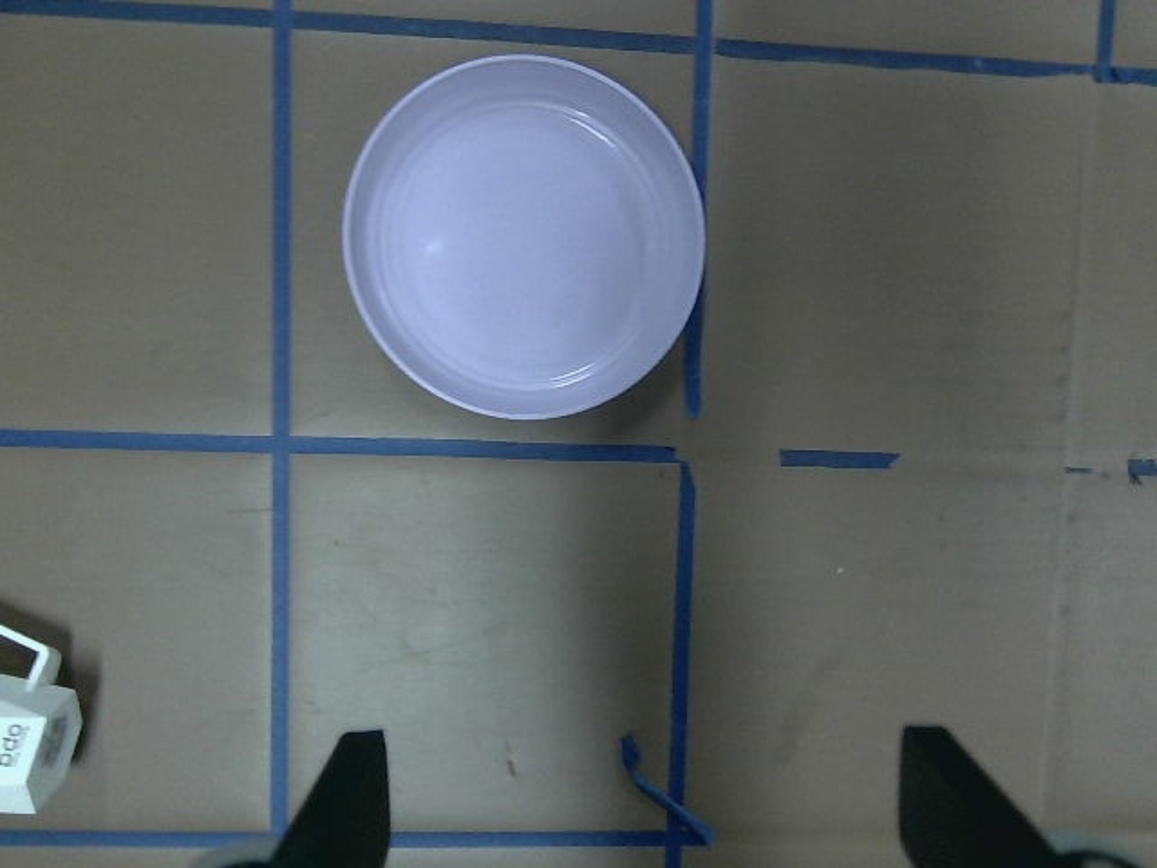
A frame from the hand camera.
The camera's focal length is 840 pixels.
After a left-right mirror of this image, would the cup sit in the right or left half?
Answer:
right
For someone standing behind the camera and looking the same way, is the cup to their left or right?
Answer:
left
